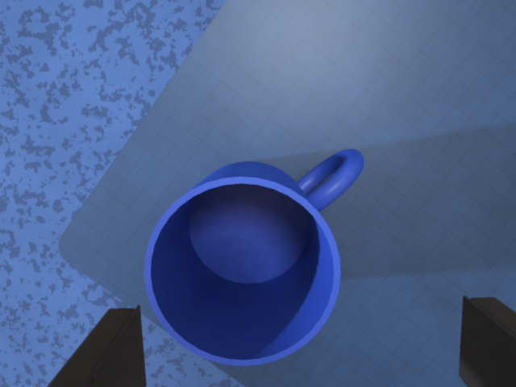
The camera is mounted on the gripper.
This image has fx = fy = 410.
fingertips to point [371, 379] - 7.3cm to the right, 13.0cm down and 17.7cm forward
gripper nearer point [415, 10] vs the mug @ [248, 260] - The mug @ [248, 260]
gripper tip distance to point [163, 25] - 23.1cm
